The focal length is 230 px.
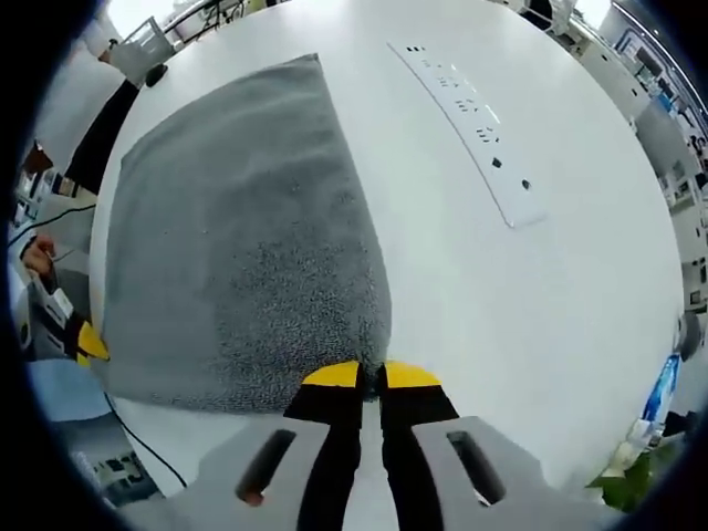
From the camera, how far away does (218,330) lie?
128 mm

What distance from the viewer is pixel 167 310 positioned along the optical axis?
0.434 ft

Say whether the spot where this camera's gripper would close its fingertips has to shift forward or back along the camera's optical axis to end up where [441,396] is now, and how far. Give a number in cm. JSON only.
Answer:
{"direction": "back", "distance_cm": 5.3}

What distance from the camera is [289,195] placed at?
0.488 ft

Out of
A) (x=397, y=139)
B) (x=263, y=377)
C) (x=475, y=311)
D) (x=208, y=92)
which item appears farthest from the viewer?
(x=208, y=92)

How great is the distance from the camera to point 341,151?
0.525 feet

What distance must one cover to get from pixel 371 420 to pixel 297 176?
0.180 m

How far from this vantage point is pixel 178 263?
0.465 ft

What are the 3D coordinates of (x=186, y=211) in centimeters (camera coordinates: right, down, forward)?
(-15.1, -3.9, 15.3)

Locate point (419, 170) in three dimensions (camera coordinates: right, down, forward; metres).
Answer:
(0.043, -0.068, 0.170)

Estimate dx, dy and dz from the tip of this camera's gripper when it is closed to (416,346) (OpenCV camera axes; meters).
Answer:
(0.023, 0.004, 0.018)

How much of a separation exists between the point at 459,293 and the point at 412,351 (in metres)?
0.051

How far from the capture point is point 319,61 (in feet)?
0.668

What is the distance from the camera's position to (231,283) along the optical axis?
135 millimetres

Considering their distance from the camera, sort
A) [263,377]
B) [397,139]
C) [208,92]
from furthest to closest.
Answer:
[208,92]
[397,139]
[263,377]

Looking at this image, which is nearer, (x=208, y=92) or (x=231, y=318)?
(x=231, y=318)

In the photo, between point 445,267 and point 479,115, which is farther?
point 479,115

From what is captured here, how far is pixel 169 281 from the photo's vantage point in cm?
13.8

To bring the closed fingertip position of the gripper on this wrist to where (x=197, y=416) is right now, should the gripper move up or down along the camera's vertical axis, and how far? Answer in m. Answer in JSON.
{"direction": "down", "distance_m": 0.079}

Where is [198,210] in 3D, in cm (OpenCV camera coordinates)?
(-13.5, -3.9, 15.2)

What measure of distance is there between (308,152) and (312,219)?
0.058 metres

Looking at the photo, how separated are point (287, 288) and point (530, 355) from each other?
187 millimetres

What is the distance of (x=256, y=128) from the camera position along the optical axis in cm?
16.8

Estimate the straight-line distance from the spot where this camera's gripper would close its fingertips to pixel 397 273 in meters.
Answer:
0.054

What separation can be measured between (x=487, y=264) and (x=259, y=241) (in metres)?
0.159

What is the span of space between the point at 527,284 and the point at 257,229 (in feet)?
0.665

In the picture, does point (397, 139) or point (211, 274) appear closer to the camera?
point (211, 274)
